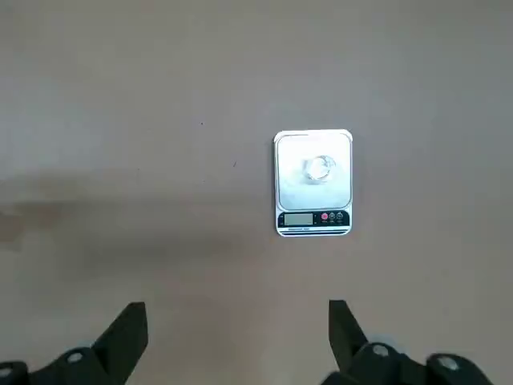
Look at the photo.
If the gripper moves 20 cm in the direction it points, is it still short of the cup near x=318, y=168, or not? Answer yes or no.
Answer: yes
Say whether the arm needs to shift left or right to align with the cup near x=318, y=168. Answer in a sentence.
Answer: In the photo, the cup near x=318, y=168 is found to the right of the gripper.
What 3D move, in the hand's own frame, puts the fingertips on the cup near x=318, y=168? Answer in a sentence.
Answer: The fingertips will meet the cup near x=318, y=168 after a gripper-frame move of 12.0 cm right, 5.3 cm up and 42.8 cm forward.
